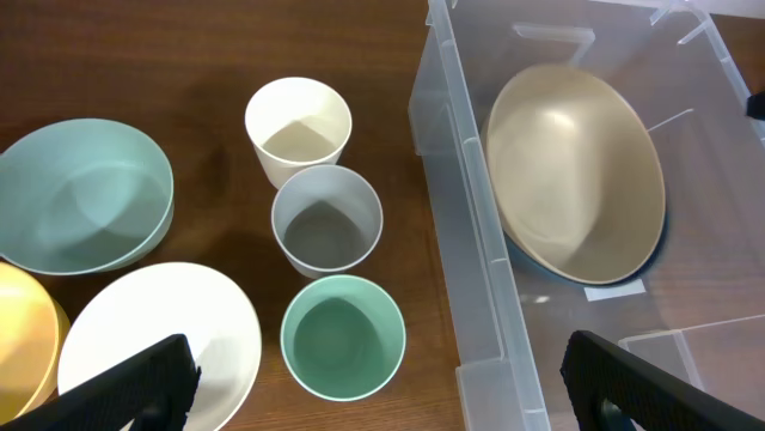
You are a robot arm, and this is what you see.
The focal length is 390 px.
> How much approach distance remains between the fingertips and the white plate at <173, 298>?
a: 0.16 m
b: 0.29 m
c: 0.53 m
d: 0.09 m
a
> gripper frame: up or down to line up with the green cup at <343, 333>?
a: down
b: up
a
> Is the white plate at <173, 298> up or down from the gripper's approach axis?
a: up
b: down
b
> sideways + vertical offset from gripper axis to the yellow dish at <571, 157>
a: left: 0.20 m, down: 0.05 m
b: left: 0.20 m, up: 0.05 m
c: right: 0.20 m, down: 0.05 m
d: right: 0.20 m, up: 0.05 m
c
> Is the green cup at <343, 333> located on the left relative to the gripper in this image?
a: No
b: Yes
b
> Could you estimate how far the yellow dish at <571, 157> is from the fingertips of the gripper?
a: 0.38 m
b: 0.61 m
a
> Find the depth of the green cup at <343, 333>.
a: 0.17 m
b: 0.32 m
b
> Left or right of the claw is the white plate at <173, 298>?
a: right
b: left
b
